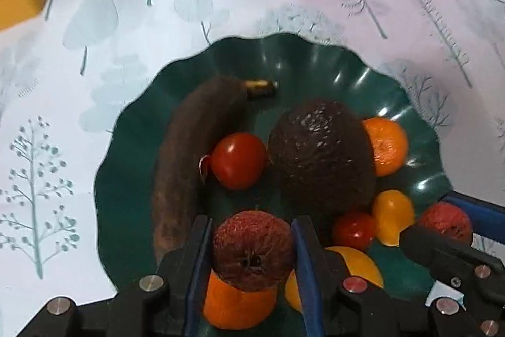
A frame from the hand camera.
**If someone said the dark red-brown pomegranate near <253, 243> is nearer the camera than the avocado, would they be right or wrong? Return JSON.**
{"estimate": "right"}

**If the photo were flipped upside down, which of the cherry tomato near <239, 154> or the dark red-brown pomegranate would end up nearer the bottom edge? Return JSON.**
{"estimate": "the cherry tomato"}

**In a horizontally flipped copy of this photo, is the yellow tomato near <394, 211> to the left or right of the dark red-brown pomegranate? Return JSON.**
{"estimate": "left"}

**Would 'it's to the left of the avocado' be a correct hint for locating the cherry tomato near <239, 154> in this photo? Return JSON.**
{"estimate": "yes"}

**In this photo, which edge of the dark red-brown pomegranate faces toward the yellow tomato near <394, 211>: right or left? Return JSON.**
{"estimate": "right"}

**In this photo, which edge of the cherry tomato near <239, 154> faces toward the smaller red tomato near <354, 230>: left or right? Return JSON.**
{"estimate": "right"}

